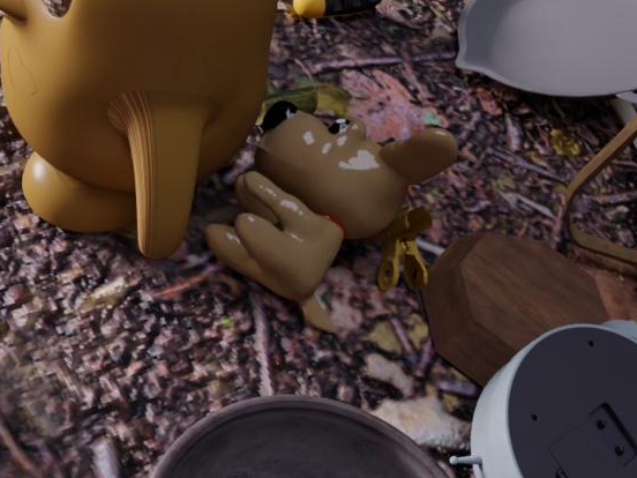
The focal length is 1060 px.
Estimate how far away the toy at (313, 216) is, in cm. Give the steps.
Opposite edges: (205, 228), (425, 284)
Actual size: about 12.3 cm
Size in the image = sqrt((425 - 205)^2 + (284 - 228)^2) = 227 px
Distance from the camera = focal length * actual size / size in the image = 1060 * 12.3 / 227 = 57.4 cm
